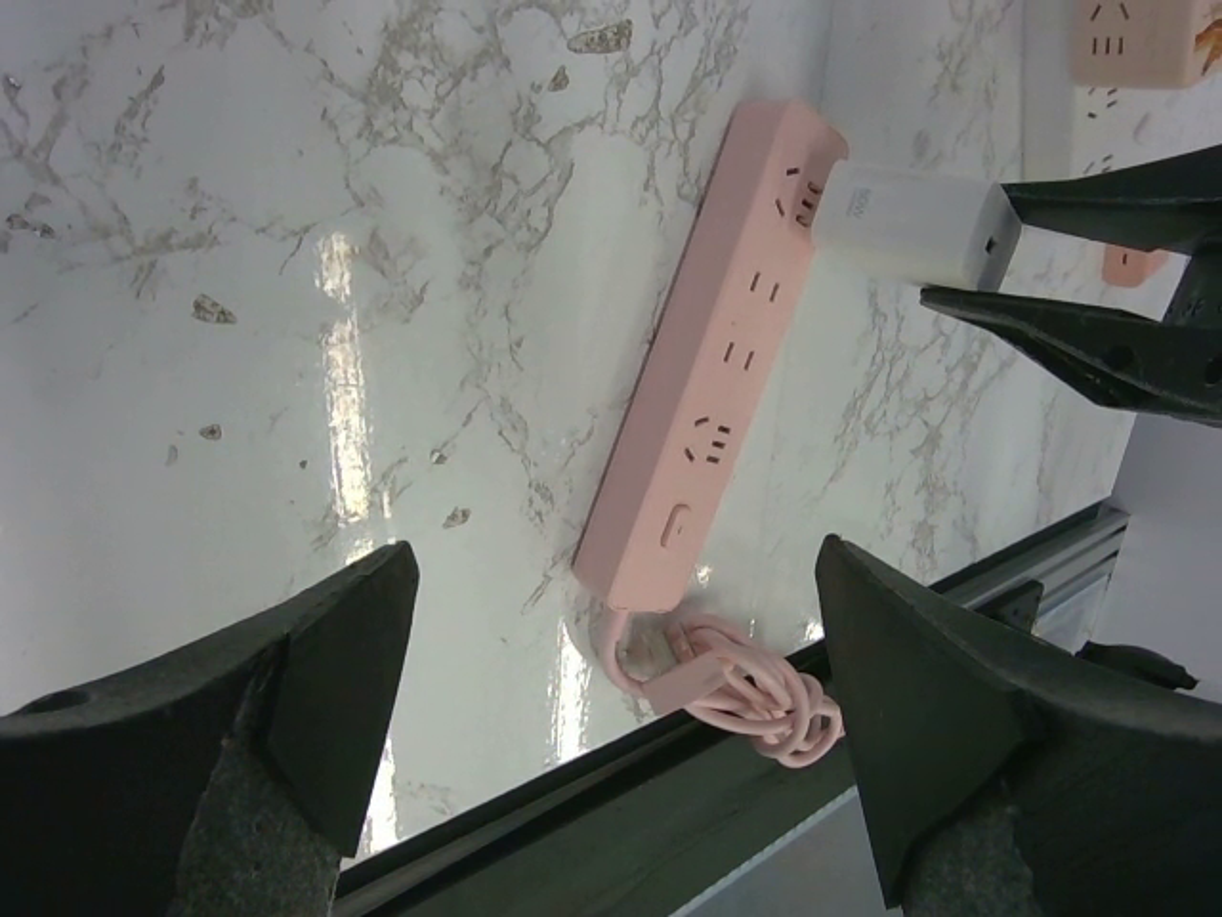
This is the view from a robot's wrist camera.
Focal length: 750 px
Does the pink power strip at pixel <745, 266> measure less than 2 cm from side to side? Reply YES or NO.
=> NO.
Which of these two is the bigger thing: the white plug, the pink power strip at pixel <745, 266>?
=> The pink power strip.
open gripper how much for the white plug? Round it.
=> 3 cm.
